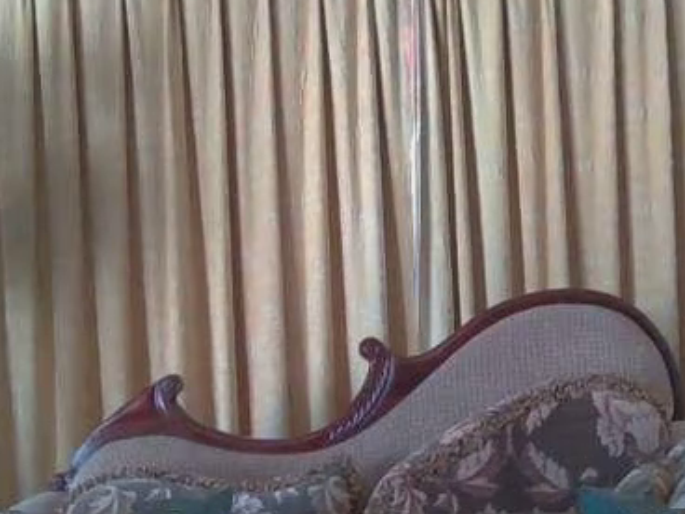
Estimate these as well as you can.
Input: Can you estimate how far the spot at (315, 211) is from the spot at (408, 432) (feet)?
Output: 3.1
Input: Could you estimate how far the spot at (21, 427) is from the camera (feet)?
Output: 8.5
Input: Please tell me whether the spot at (408, 432) or the spot at (192, 25) is farther from the camera.
Output: spot at (192, 25)
Input: The spot at (21, 427) from the spot at (535, 343), distance (feet)?
Output: 6.0
Input: Could you estimate how much farther the spot at (315, 211) is from the camera than the spot at (535, 343) (feet)?
Output: 2.2
Input: Let me know the depth of the spot at (203, 362). Report lengths in feet.
Output: 8.4
Input: Is the spot at (617, 164) less than 20 ft away from where the picture was taken? Return a boolean.
Output: true
